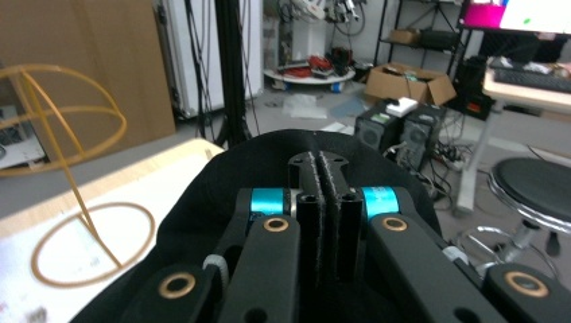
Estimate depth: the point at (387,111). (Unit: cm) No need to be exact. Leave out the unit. 157
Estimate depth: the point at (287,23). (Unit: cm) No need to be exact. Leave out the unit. 295
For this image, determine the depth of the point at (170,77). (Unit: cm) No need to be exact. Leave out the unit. 195
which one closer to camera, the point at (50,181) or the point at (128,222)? point at (128,222)
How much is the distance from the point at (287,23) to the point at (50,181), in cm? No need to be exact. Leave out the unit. 241
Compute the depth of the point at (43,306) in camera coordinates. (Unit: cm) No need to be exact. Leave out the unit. 35
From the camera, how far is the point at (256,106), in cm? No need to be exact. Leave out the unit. 255
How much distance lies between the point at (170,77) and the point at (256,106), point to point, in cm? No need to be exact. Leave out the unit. 80
